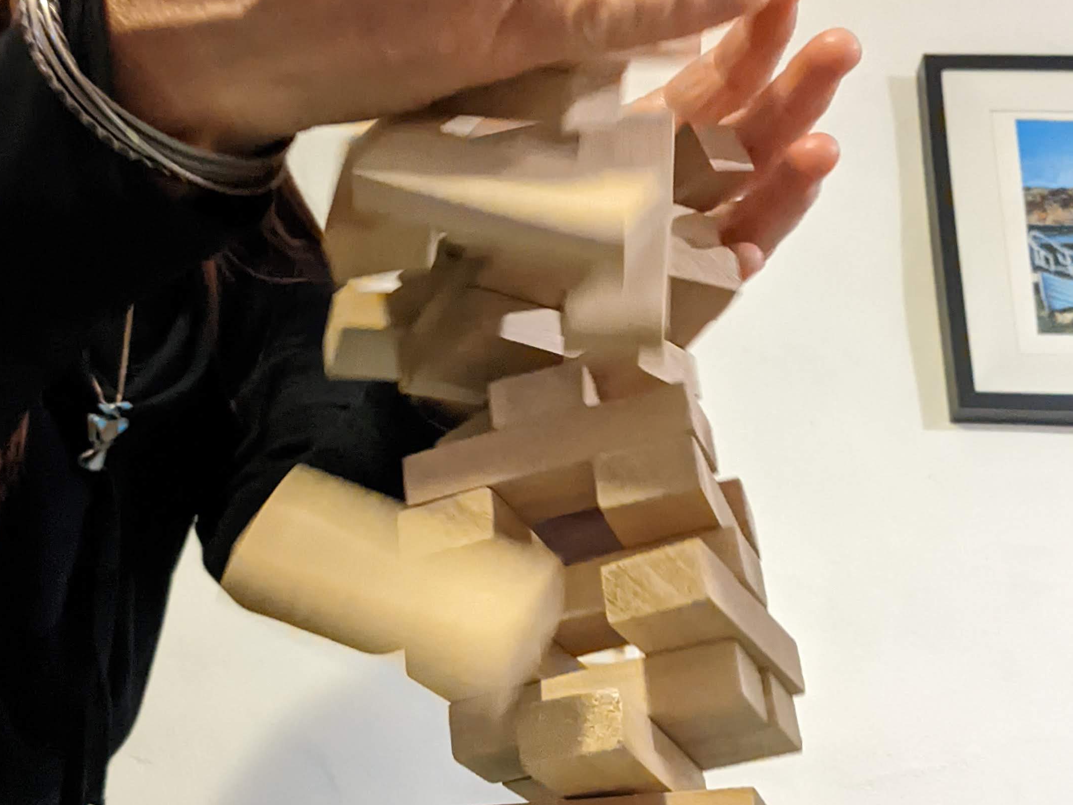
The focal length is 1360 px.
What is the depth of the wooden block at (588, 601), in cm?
49.6
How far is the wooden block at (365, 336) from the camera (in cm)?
52.6
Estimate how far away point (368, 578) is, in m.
0.484
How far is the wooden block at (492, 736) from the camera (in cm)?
50.6
